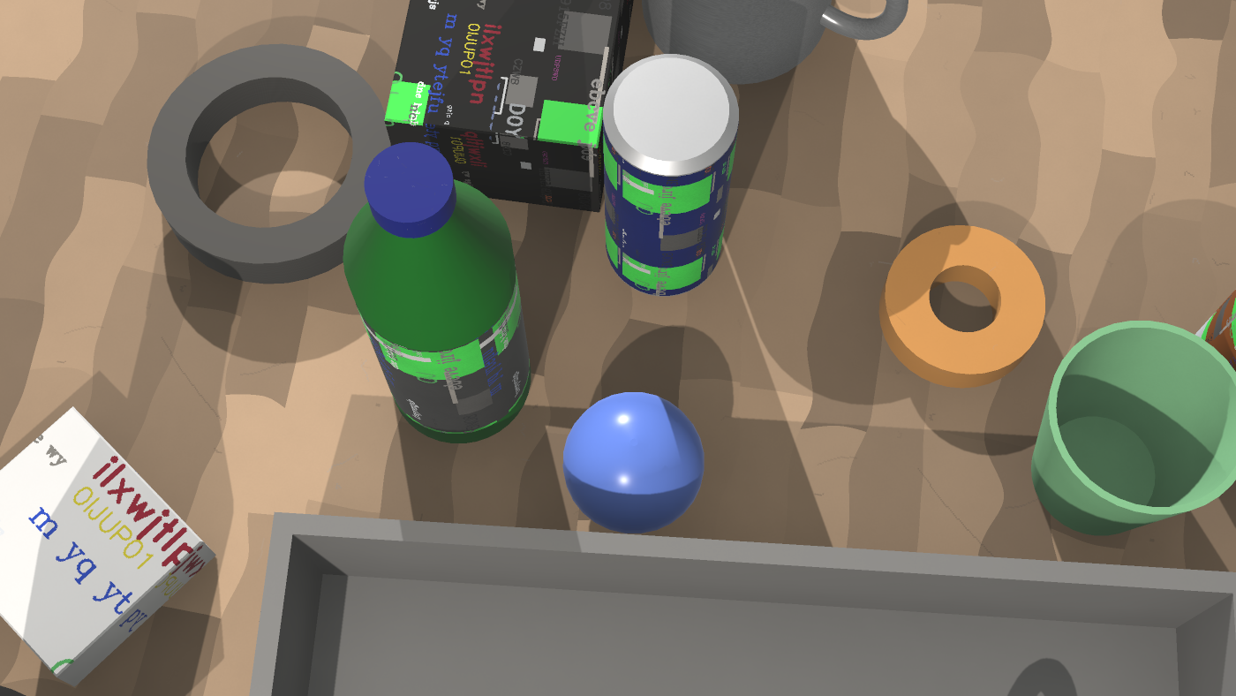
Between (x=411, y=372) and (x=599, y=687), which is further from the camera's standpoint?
(x=599, y=687)

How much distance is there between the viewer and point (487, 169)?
767mm

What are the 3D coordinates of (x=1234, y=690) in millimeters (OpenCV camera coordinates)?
(234, 130, 650)

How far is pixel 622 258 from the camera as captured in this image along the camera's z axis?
75.4cm

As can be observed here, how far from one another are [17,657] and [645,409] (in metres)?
0.287

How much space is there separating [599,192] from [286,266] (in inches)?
5.66

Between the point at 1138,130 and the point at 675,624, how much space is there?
1.058ft

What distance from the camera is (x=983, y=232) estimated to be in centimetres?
77.0

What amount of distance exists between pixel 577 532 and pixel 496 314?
9.2 cm

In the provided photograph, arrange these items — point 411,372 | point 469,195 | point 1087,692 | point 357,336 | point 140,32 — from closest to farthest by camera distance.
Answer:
point 469,195, point 411,372, point 1087,692, point 357,336, point 140,32

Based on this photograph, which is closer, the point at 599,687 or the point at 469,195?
the point at 469,195

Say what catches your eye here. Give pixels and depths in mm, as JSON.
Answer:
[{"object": "ball", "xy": [633, 463], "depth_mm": 693}, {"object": "can", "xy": [667, 171], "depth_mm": 657}]

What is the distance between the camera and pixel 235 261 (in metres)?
0.761

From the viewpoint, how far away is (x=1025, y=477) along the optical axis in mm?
751

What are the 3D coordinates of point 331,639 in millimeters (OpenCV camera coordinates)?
(-121, 123, 725)

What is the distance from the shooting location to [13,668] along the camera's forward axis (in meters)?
0.724

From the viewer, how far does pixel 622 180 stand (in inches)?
26.76

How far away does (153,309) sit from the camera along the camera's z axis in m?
0.779
